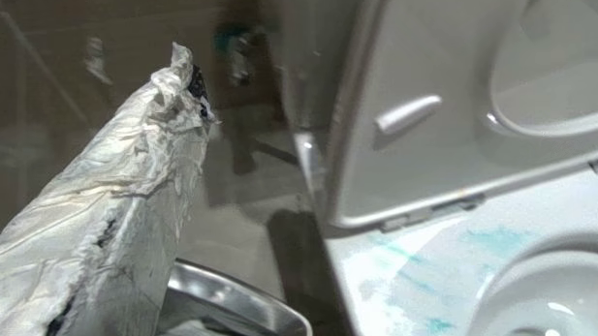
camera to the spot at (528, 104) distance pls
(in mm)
465 mm from the camera.

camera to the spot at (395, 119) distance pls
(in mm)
406 mm from the camera.

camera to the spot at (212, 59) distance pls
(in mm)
947 mm from the camera.

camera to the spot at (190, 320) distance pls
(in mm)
782 mm from the camera.

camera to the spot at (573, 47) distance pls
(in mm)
433 mm from the camera.

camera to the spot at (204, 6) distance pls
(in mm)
836 mm from the camera.

